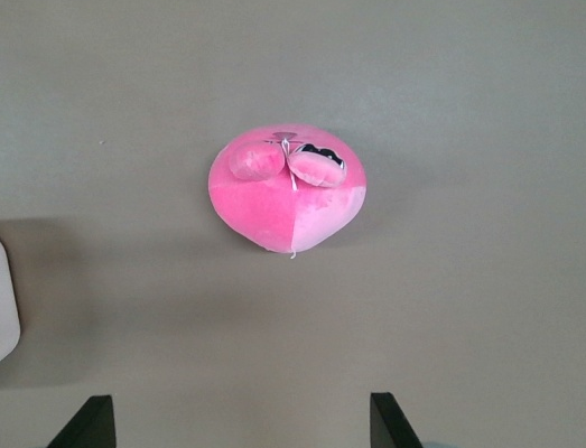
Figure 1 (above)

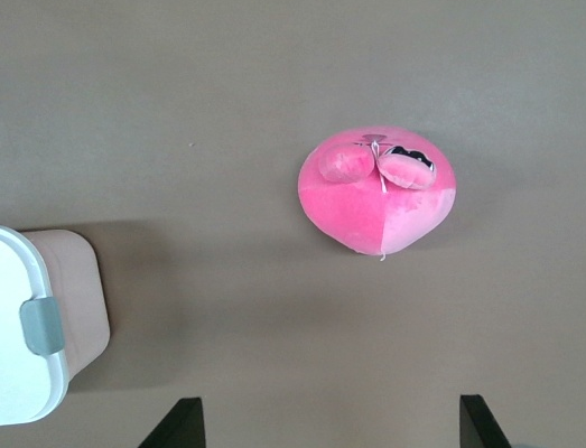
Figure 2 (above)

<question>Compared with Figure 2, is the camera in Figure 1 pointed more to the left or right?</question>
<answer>right</answer>
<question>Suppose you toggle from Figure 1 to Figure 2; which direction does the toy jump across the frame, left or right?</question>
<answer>right</answer>
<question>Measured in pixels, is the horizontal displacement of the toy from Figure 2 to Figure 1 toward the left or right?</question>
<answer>left</answer>
